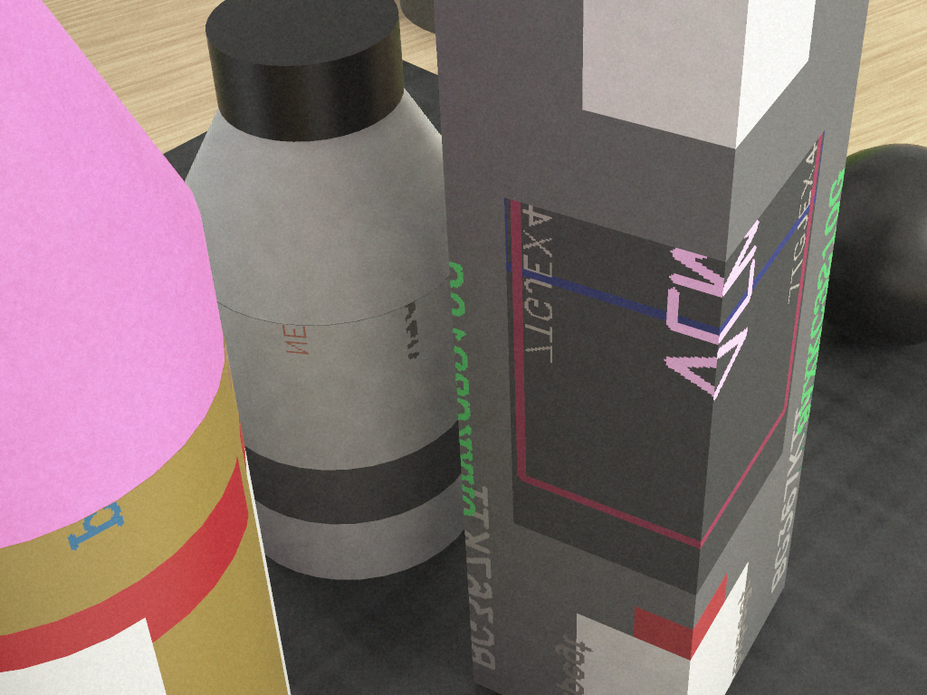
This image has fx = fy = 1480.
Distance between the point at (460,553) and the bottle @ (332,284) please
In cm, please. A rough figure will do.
7 cm.

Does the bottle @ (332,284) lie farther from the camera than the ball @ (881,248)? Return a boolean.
False

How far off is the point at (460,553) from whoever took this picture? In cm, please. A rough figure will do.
28 cm.

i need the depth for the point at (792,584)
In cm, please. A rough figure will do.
27 cm.

